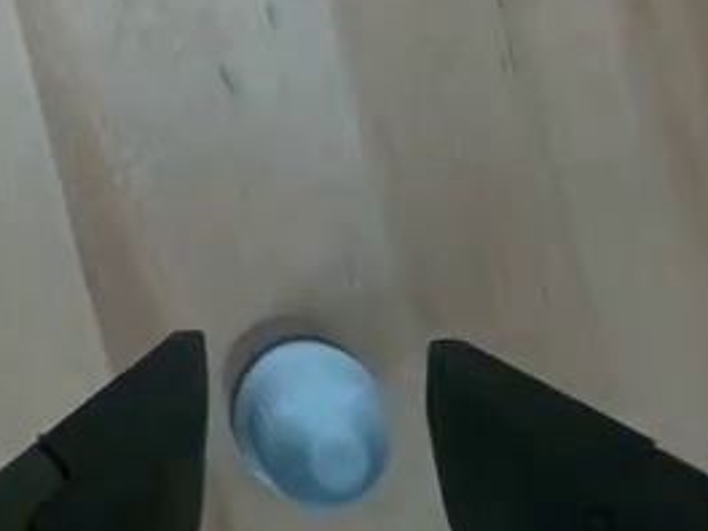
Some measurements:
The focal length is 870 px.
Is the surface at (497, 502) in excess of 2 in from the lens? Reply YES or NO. YES.
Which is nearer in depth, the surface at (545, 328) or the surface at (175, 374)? The surface at (175, 374).
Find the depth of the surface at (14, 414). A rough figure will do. About 5 in.
